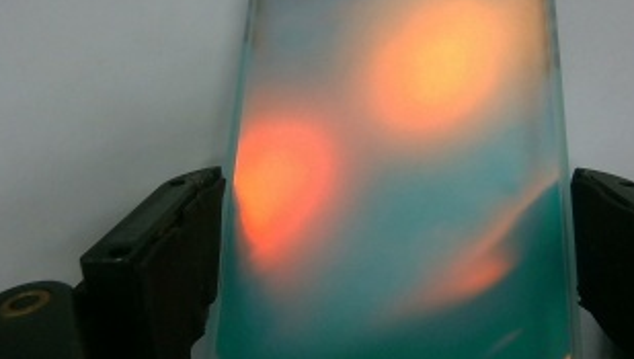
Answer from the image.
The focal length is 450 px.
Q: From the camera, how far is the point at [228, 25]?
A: 10.0 centimeters
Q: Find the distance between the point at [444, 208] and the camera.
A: 8.4 centimeters
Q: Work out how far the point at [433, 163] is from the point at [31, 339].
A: 6.8 centimeters
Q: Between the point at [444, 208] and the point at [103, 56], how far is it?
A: 9.6 centimeters
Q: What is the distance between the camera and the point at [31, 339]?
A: 5.6 centimeters
